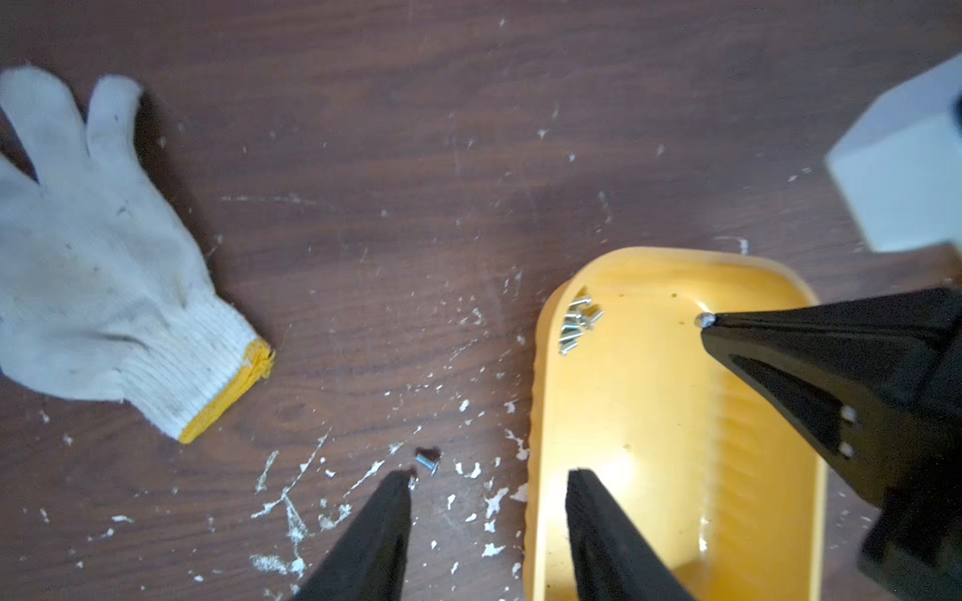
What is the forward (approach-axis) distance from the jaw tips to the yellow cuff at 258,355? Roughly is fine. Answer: About 10 centimeters.
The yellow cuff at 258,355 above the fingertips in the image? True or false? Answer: True.
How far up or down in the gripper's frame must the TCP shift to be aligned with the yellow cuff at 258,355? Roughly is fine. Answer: 3 centimeters down.
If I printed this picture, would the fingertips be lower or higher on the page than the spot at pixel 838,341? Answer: Lower.
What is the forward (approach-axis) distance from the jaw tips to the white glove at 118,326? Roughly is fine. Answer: About 10 centimeters.
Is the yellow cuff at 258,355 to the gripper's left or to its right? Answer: Left.
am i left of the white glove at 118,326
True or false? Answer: False.
